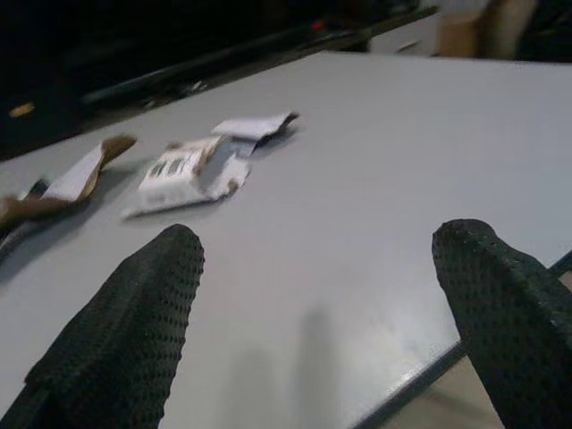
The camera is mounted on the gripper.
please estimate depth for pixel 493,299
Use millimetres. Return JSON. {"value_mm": 73}
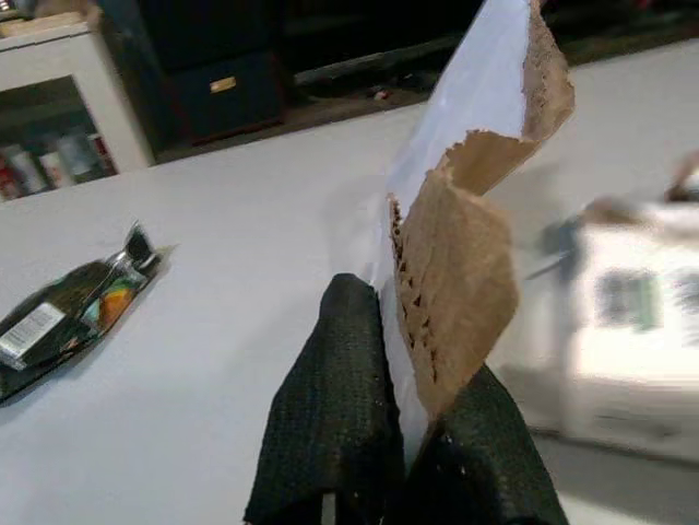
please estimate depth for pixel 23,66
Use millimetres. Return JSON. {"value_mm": 835}
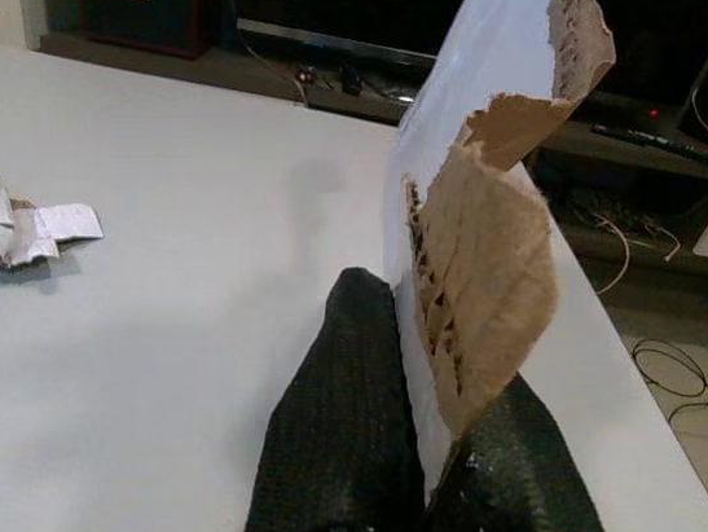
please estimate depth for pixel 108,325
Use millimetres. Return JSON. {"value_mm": 249}
